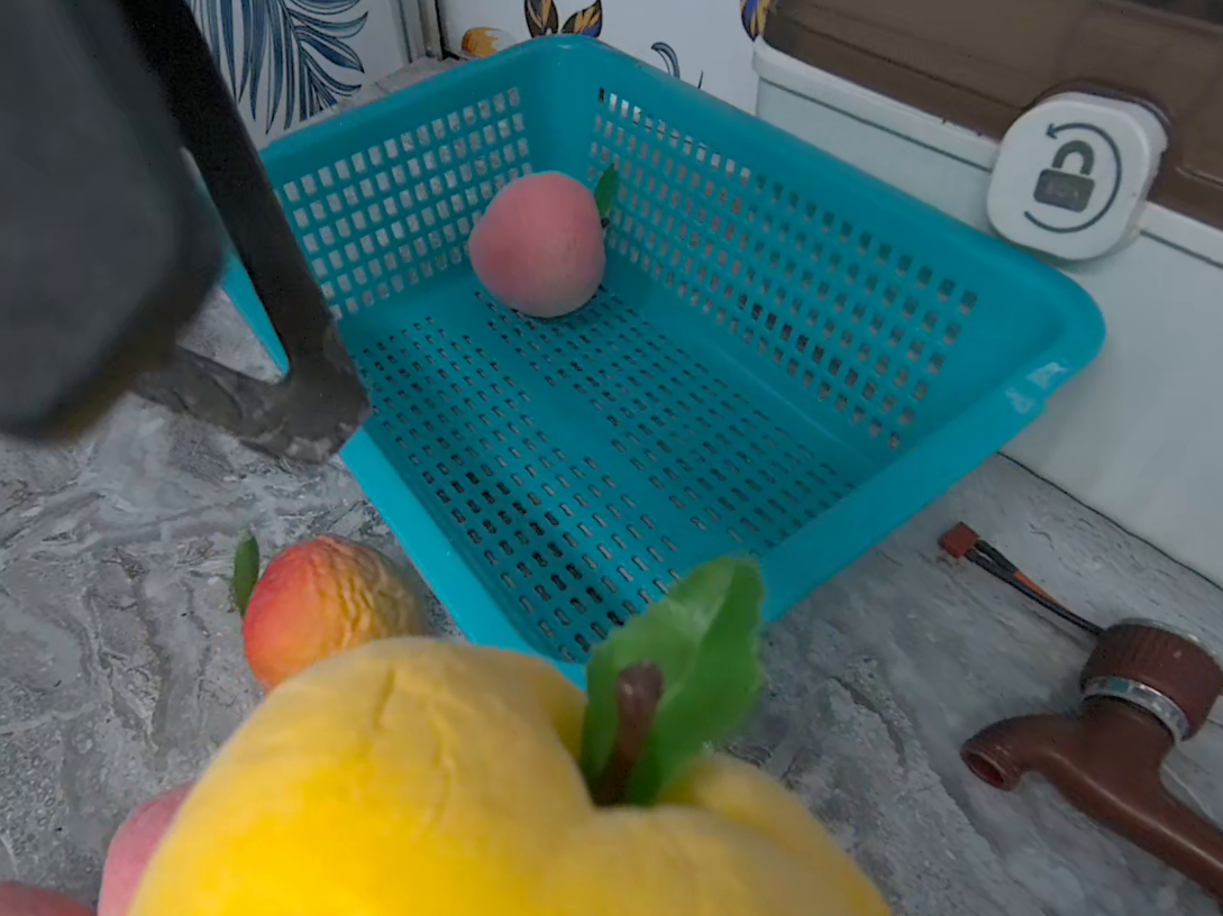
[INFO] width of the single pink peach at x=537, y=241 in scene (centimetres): 7.5
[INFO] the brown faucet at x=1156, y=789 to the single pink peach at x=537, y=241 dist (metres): 0.350
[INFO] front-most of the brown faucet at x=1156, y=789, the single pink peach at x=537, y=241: brown faucet
